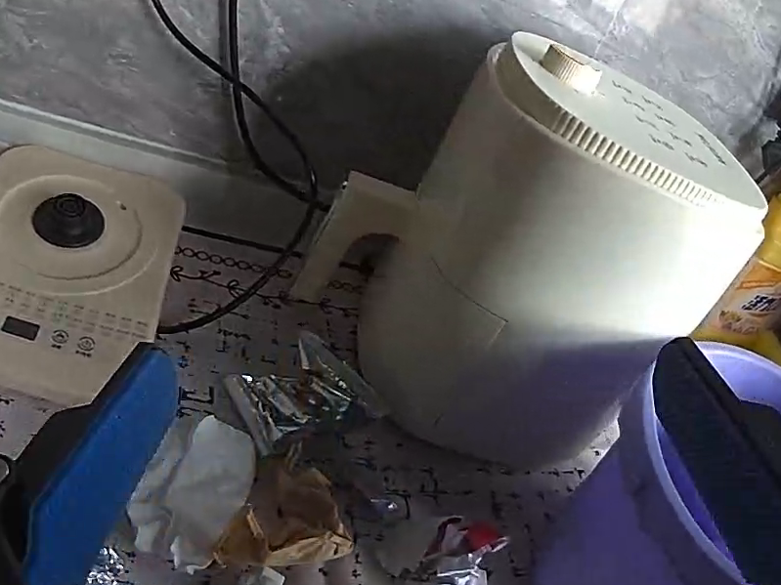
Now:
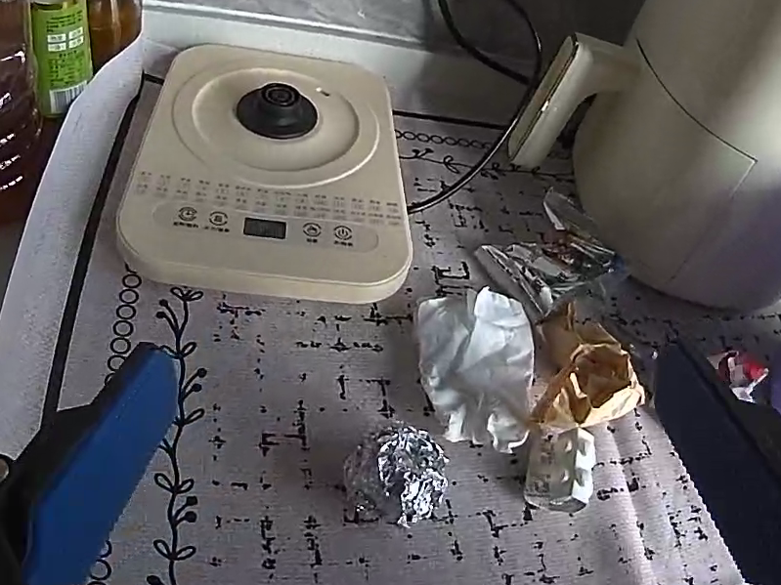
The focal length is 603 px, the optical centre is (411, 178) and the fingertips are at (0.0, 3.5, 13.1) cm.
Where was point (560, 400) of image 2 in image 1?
[242, 536]
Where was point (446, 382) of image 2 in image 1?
[152, 496]
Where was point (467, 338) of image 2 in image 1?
[181, 461]
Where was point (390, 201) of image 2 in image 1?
[141, 320]
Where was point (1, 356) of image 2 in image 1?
out of view
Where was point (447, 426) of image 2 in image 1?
[135, 537]
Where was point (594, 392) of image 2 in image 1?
[285, 535]
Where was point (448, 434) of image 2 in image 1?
[136, 544]
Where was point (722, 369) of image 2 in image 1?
[437, 535]
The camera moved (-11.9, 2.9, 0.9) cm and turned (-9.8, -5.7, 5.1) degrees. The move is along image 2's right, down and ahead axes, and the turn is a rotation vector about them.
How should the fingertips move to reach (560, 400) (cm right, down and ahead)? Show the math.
Same point in image 1: (242, 536)
Lens distortion: too large to triangulate
Depth: about 28.1 cm
Right of the camera: about 7.5 cm
Down from the camera: about 11.1 cm
Offset = (right, down, depth) - fingertips = (7.5, 11.1, 28.1) - (0.0, 3.5, 13.1) = (7.5, 7.6, 15.0) cm
Between the fingers? no
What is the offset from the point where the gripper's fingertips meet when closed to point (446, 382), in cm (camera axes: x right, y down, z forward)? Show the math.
Same point in image 1: (152, 496)
Lens distortion: too large to triangulate
Depth: about 30.0 cm
Right of the camera: about 1.8 cm
Down from the camera: about 10.6 cm
Offset = (right, down, depth) - fingertips = (1.8, 10.6, 30.0) - (0.0, 3.5, 13.1) = (1.8, 7.1, 16.9) cm
Between the fingers? no
